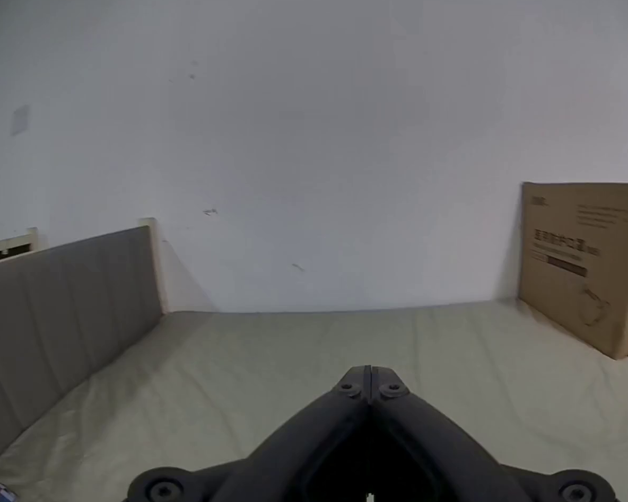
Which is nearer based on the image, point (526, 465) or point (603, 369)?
point (526, 465)

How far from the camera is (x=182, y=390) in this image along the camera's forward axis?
0.650 m

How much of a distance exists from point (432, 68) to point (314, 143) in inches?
21.58

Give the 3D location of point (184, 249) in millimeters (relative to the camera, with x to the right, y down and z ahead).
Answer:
(-524, -1, 1156)

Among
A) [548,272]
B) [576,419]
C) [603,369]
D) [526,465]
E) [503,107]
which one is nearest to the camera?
[526,465]

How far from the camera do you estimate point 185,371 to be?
736 mm

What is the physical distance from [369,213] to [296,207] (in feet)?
0.881

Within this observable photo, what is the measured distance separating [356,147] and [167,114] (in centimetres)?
77.4

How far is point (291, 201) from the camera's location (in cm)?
109.1

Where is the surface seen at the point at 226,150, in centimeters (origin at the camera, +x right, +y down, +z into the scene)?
(-33.8, -37.0, 107.2)

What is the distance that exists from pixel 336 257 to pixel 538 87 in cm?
114.5

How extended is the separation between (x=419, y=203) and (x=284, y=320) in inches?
25.74

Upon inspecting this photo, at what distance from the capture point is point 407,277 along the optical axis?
3.645ft

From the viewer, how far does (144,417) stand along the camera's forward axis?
1.771ft

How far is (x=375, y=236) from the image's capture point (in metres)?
1.092

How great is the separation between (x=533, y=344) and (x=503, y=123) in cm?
85.6

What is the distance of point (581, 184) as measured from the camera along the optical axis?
0.657 metres

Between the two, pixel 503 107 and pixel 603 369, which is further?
pixel 503 107

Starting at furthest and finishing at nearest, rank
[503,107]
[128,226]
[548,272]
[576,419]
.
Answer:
[128,226]
[503,107]
[548,272]
[576,419]

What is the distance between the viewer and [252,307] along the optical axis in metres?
1.177

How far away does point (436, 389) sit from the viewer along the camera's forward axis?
1.949 ft

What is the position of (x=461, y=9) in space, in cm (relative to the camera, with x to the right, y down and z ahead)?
(56.3, -102.2, 87.9)

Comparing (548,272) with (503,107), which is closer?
(548,272)
